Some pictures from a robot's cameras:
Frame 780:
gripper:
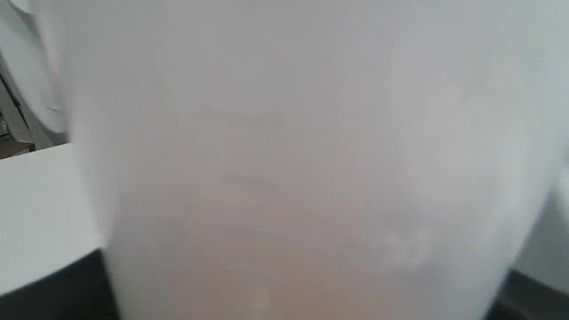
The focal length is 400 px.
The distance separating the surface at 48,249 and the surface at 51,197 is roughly 15.5 centimetres.
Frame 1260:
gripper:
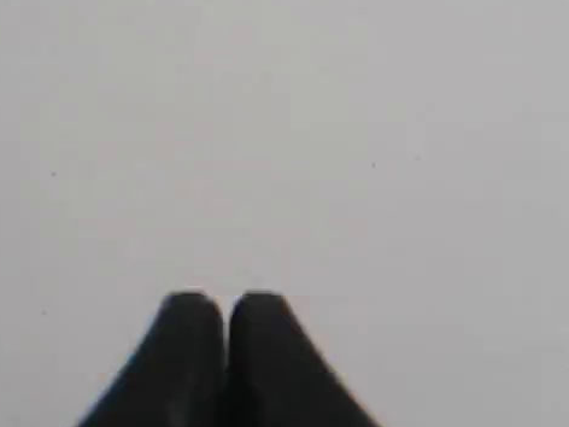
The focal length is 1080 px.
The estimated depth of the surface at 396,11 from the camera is 57.7 centimetres.
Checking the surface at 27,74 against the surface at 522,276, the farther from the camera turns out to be the surface at 27,74.
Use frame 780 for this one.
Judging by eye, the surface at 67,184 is 68.0 centimetres from the camera.
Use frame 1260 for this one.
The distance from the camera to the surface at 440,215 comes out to 44.1 centimetres.
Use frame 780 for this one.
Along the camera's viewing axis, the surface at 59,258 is 49.3 centimetres out.
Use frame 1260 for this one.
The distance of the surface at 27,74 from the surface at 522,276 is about 24.1 centimetres.
